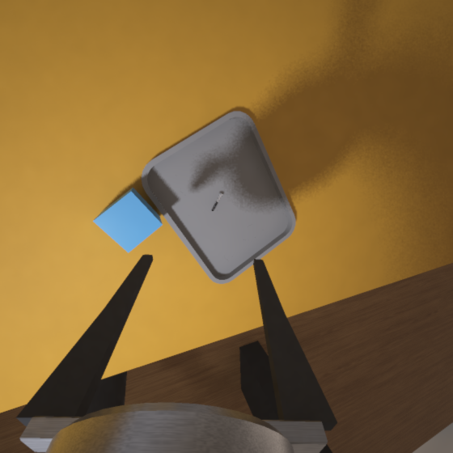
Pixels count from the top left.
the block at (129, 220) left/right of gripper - left
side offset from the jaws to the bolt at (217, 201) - right 0.006 m
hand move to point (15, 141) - left 0.156 m, up 0.069 m, forward 0.067 m
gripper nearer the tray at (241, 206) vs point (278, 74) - the tray at (241, 206)
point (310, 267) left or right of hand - right
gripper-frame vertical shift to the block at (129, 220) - up 0.009 m
